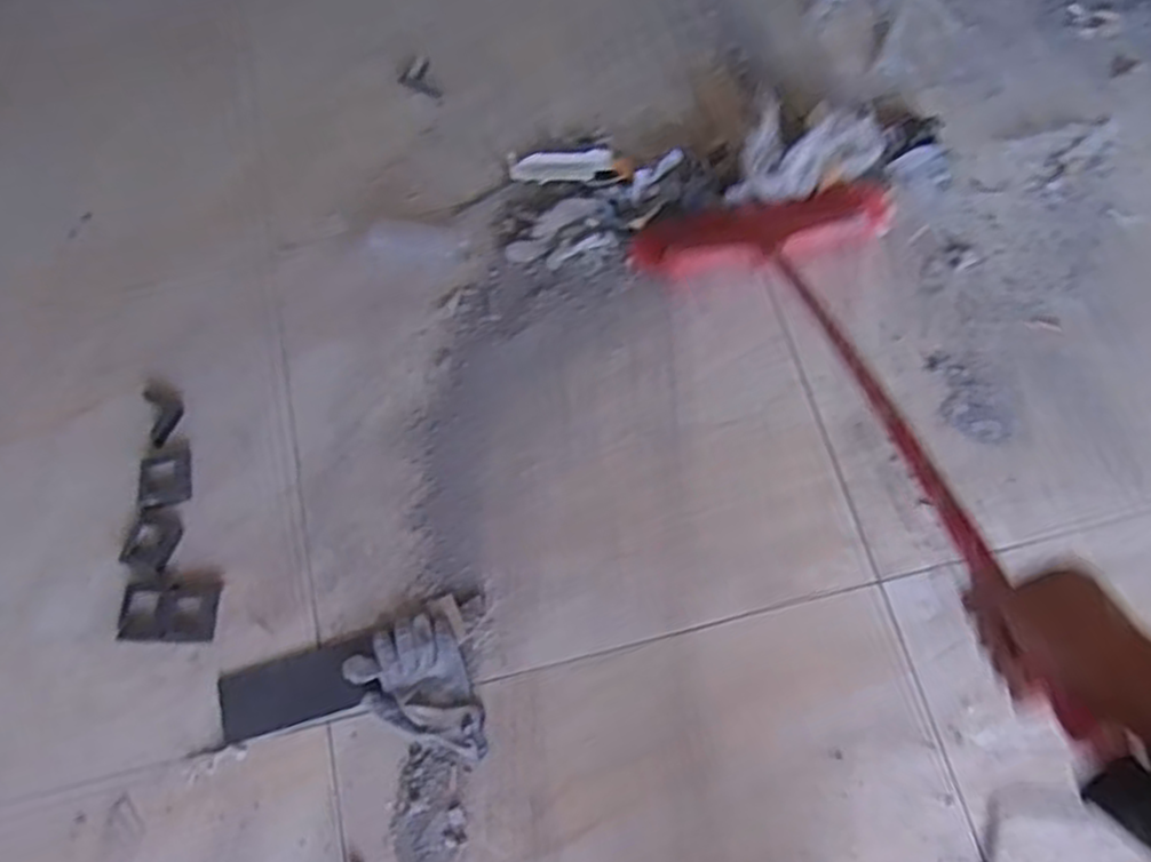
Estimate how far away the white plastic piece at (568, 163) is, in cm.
144.5
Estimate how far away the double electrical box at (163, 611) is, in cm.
127.3
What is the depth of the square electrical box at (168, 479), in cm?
133.1
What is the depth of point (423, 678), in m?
1.193
